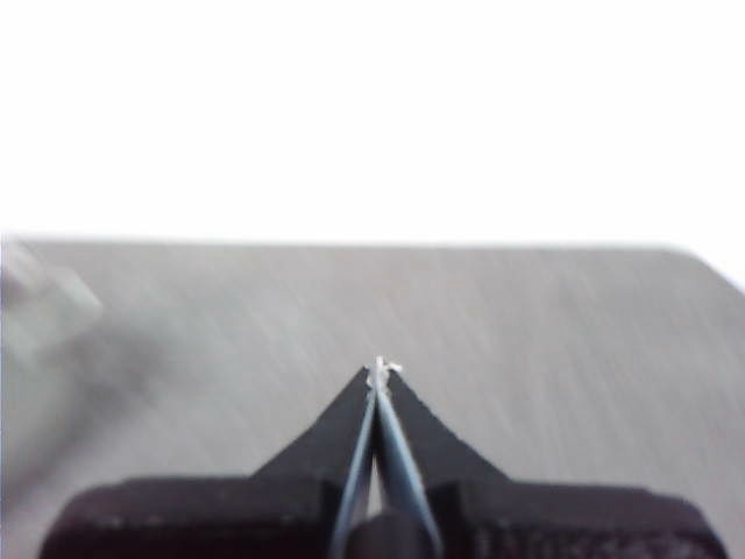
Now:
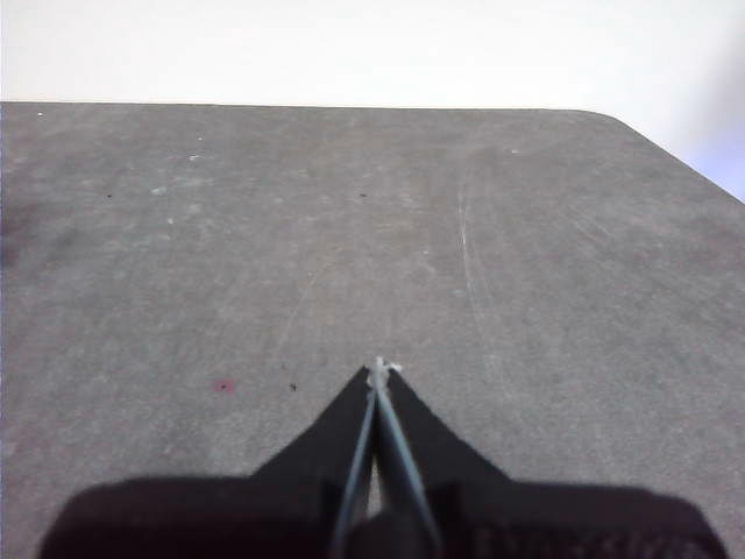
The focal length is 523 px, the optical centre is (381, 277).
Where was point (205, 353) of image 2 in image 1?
hidden
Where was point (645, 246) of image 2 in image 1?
[727, 404]
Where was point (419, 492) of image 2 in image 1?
on the gripper
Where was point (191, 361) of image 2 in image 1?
hidden
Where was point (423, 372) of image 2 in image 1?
hidden
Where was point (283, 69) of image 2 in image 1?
[378, 208]
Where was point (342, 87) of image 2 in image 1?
[430, 223]
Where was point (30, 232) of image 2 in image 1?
[169, 368]
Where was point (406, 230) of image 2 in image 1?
[488, 375]
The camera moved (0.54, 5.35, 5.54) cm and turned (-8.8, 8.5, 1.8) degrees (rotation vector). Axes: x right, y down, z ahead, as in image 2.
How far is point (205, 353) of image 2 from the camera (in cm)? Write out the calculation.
In image 1: hidden, so can't triangulate
Estimated depth: about 30.9 cm
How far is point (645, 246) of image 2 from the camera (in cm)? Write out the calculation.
In image 1: (727, 404)
Lens distortion: small
With the camera's turn undone = (727, 404) rotated by (8.8, -8.5, -1.8) degrees = (621, 306)
Disparity in y = 306 - 246 = 60 px
Pixels from centre = 306 - 277 = 29 px
Depth = (focal length * move down - pixels from centre * move ahead) / disparity = (523 * 5.35 - 29 * 5.54) / 60 = (2798.05 - 160.66) / 60 = 2637.39 / 60 = 44.0 cm
